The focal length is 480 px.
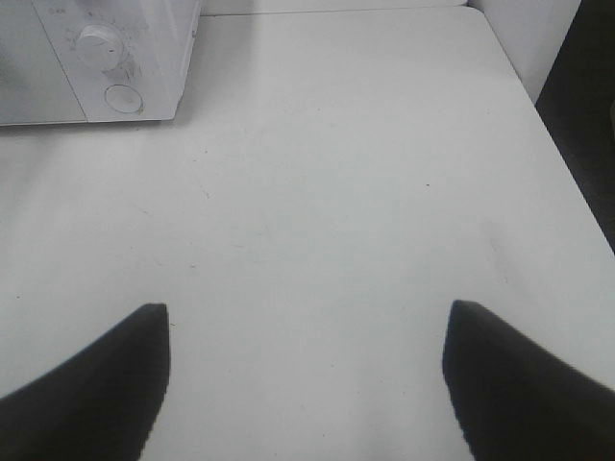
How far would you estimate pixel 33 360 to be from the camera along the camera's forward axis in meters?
0.372

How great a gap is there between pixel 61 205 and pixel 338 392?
0.318m

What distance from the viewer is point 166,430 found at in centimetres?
33.8

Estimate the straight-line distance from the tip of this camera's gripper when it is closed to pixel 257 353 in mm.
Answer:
265

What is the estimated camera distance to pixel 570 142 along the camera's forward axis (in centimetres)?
159.5

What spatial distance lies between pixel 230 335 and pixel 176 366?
4.5cm

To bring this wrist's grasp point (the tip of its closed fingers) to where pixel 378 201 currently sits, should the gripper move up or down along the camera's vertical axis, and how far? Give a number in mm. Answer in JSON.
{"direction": "up", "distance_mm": 42}

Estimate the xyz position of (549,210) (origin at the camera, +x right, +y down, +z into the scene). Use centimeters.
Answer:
(22.9, -0.2, 45.9)

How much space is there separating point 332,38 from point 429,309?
41.0 centimetres

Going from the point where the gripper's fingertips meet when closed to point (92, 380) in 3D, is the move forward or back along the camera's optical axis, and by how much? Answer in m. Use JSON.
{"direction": "back", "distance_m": 0.039}

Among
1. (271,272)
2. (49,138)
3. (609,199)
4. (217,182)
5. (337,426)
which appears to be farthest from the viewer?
(609,199)

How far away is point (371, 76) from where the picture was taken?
0.596 metres

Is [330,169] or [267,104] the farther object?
[267,104]

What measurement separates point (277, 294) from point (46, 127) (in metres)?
0.340

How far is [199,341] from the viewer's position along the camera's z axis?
378mm

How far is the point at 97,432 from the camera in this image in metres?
0.081

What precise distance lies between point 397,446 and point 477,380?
258 millimetres

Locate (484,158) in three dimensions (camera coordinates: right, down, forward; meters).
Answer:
(0.185, -0.056, 0.504)

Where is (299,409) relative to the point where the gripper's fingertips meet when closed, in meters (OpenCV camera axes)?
(-0.006, 0.109, 0.224)

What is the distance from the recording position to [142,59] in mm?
459

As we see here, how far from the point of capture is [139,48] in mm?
450

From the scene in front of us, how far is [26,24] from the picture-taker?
1.408 ft

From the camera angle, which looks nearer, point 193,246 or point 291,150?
point 193,246

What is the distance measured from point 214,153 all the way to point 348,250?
0.185 m

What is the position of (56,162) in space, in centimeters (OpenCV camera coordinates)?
(-26.2, -5.2, 50.5)

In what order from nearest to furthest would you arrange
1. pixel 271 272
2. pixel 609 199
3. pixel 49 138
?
pixel 271 272, pixel 49 138, pixel 609 199

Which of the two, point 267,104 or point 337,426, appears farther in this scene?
point 267,104
